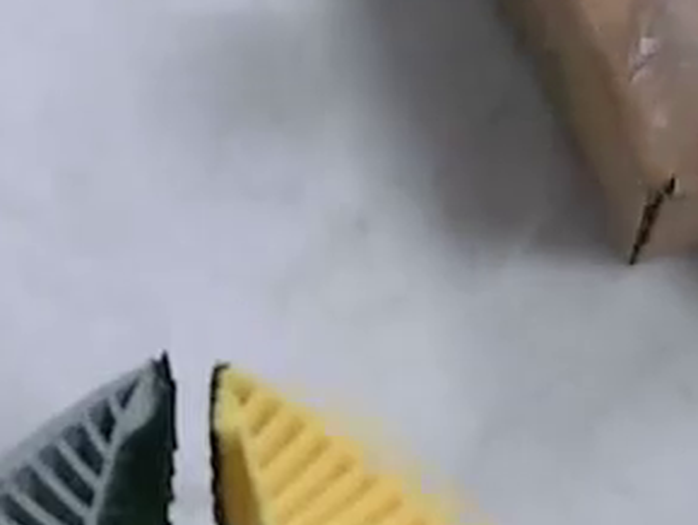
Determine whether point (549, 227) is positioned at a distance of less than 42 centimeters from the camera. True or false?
True
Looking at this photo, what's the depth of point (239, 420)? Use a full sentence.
The distance between the lens and point (239, 420) is 12.3 centimeters.
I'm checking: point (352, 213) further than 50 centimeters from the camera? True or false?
False
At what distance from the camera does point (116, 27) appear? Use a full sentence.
Relative to the camera, point (116, 27) sits at a depth of 26.7 centimeters.
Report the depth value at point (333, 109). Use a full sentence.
From the viewpoint of this photo, point (333, 109) is 24.9 centimeters away.
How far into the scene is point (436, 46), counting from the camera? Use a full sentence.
In this image, the depth of point (436, 46) is roughly 24.8 centimeters.
